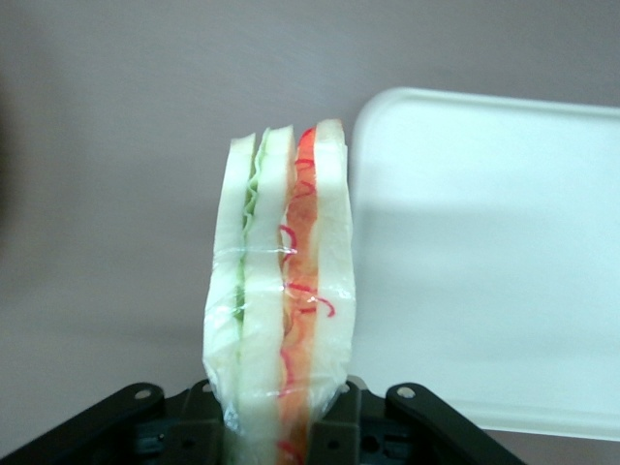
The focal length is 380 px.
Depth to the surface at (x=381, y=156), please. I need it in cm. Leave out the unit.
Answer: 27.4
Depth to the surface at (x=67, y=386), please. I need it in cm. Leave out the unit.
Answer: 32.9
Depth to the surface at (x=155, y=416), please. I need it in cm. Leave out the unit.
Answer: 10.8
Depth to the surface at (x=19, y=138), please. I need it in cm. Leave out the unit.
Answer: 27.7
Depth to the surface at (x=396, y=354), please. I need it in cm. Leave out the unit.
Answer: 31.4
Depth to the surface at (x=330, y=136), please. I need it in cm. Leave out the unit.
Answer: 13.2
